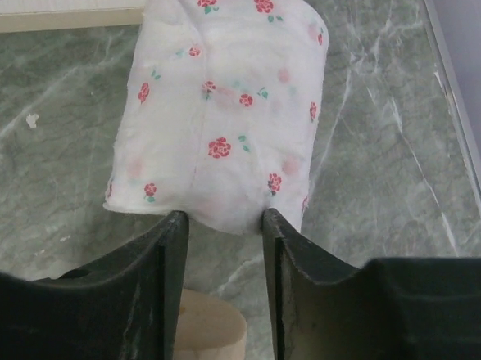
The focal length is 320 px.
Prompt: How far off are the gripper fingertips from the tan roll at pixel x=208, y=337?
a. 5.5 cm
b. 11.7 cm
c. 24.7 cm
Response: a

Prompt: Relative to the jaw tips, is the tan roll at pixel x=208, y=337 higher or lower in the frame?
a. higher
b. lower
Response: b

